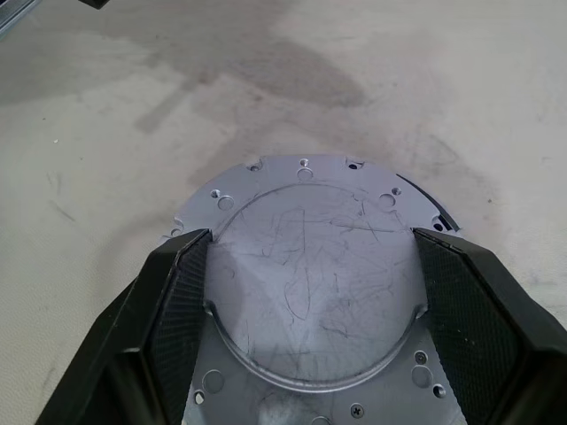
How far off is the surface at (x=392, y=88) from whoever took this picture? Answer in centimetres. 17.1
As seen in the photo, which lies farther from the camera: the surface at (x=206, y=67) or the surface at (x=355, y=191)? surface at (x=206, y=67)
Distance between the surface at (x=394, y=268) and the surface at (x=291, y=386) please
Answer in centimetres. 4.2
